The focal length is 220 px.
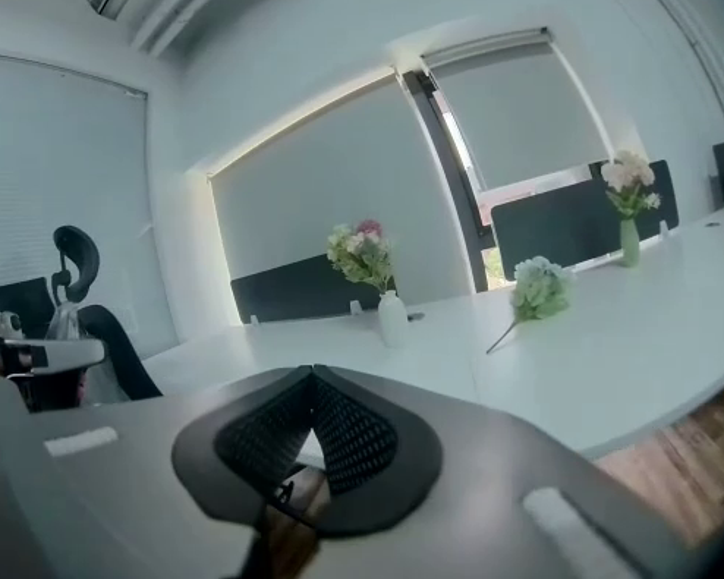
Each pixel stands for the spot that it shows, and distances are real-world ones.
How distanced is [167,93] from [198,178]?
0.71 m

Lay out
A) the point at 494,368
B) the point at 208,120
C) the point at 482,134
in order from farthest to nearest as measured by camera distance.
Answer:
the point at 208,120, the point at 482,134, the point at 494,368

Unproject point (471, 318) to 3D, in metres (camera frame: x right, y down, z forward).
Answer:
(0.274, 0.077, 0.547)

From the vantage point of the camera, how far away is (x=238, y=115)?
0.80 meters

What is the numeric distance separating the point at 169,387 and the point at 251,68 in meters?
1.48

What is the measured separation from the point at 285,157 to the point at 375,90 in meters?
0.55

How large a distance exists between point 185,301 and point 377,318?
1006 mm

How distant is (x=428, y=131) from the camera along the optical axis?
818 mm

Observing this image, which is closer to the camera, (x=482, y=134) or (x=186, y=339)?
(x=482, y=134)

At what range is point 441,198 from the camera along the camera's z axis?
0.82 meters

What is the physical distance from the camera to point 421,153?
2.592ft

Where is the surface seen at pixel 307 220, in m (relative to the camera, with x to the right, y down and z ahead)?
(-0.256, -0.325, 0.984)

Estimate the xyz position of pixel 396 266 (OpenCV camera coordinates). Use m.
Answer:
(0.144, -0.095, 0.920)

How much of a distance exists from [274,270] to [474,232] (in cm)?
86.4

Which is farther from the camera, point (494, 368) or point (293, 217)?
point (293, 217)

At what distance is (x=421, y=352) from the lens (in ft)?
1.50

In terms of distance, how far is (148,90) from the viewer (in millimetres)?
636

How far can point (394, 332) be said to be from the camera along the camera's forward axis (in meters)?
0.49

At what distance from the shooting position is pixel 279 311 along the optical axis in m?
0.94

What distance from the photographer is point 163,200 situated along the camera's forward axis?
2.763 feet

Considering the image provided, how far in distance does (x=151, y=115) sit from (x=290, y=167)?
103.0cm

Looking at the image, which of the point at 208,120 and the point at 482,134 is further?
the point at 208,120

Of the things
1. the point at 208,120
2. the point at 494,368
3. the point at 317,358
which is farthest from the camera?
the point at 208,120
